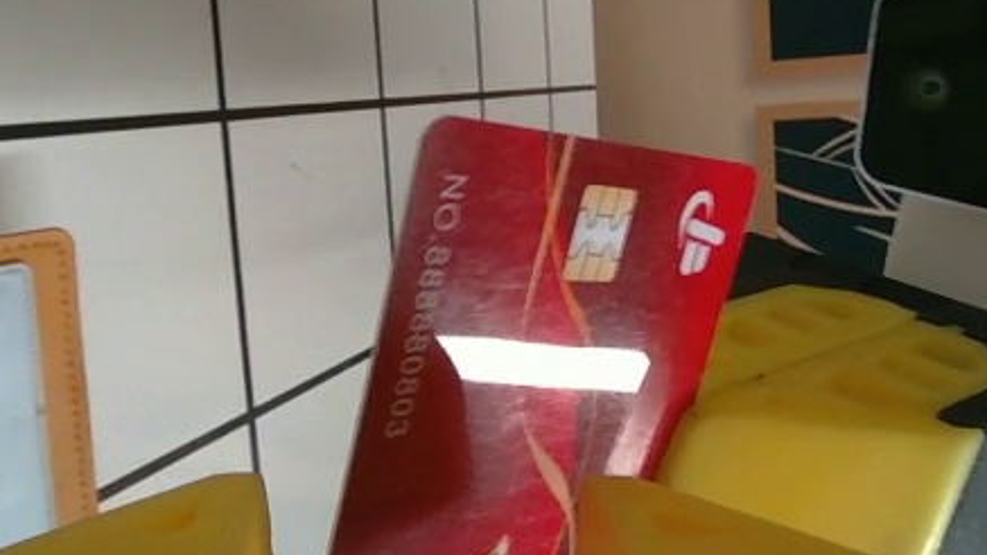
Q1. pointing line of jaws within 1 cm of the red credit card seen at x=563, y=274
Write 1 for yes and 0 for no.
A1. 0

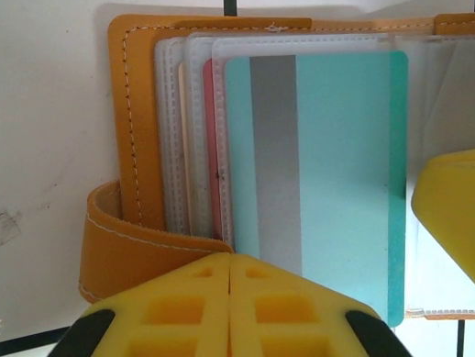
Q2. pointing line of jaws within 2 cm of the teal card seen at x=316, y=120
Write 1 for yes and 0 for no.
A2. 0

